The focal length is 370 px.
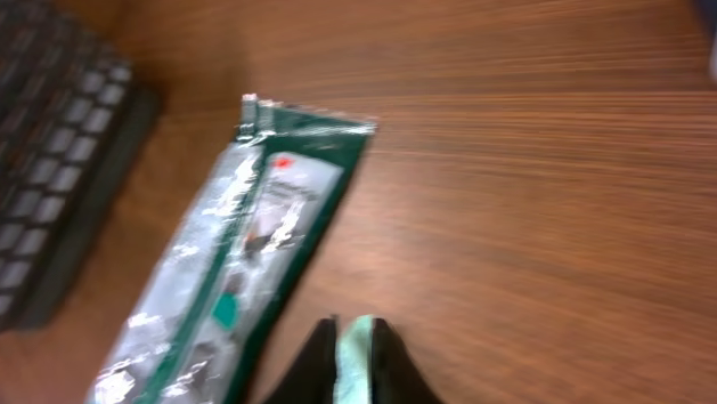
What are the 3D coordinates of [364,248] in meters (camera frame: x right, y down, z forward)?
(0.004, 0.029, 0.233)

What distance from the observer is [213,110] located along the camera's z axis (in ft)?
1.264

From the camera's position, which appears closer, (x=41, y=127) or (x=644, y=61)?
(x=644, y=61)

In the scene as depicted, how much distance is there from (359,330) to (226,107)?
0.888ft

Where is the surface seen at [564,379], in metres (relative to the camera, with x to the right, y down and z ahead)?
(0.089, 0.076, 0.159)

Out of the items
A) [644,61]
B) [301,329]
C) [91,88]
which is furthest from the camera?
[91,88]

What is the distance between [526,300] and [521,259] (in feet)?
0.065

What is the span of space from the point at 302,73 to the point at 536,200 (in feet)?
0.752

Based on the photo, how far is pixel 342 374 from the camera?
0.204 meters

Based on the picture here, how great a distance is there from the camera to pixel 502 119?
217 millimetres

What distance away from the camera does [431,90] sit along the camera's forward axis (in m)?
0.250

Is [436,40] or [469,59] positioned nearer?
[469,59]

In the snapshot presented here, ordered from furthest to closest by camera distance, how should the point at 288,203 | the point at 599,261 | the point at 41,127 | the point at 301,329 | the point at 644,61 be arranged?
the point at 41,127
the point at 288,203
the point at 301,329
the point at 644,61
the point at 599,261

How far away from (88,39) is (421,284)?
1.425ft

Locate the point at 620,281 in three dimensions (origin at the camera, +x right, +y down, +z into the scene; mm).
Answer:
(114, 35, 161)

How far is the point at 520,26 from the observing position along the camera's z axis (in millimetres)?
233

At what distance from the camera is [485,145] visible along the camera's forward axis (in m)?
0.217

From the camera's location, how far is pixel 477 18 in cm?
25.3

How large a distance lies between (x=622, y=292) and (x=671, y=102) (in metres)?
0.095

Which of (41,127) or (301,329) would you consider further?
(41,127)

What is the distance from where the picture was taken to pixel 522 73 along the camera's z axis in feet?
0.726

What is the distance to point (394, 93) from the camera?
266 millimetres

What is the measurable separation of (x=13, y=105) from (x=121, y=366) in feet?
0.869
